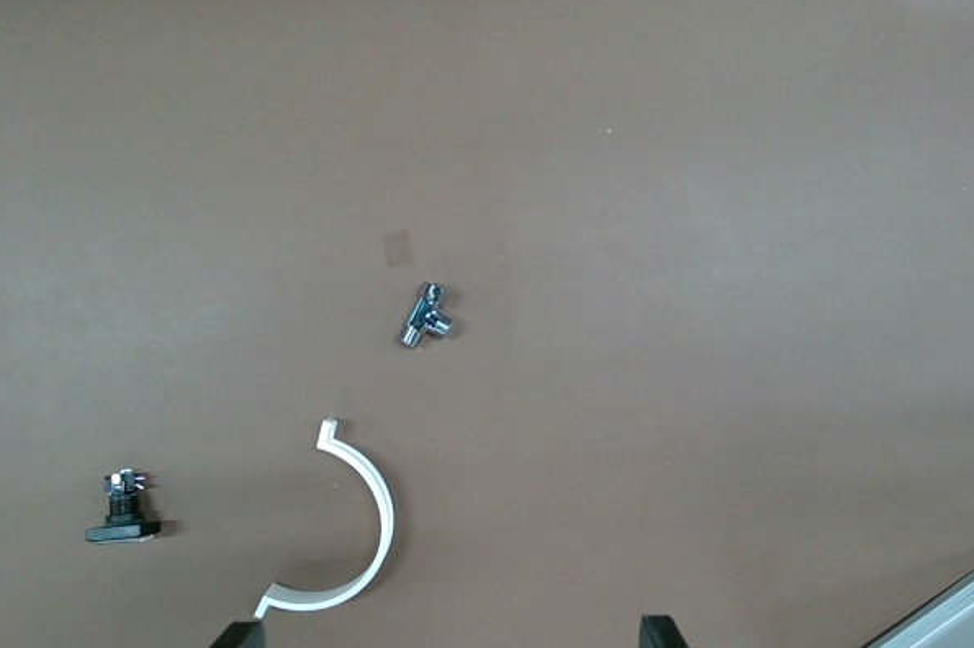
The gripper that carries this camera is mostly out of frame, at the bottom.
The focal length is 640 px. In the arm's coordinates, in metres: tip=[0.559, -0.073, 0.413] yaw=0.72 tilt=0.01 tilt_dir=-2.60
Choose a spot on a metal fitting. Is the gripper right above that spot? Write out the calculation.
Metal fitting: pixel (429, 318)
Going straight down, the gripper lands at: (491, 421)
Gap right in the picture ≈ -0.053 m
Gap up in the picture ≈ 0.096 m
Picture right, in the arm's axes = (cos(yaw), sin(yaw)) = (cos(0.72), sin(0.72)) = (0.752, 0.659)
Picture up, in the arm's axes = (-sin(yaw), cos(yaw)) = (-0.659, 0.752)
Move = gap right × picture right + gap up × picture up = -0.053 × (0.752, 0.659) + 0.096 × (-0.659, 0.752) = (-0.103, 0.037) m
New position = tip + move = (0.559, -0.073) + (-0.103, 0.037) = (0.456, -0.036) m
Length of the move = √((-0.103)² + 0.037²) = 0.109 m
Lined up (within 0.02 m)? 0.109 ≥ 0.02, so no
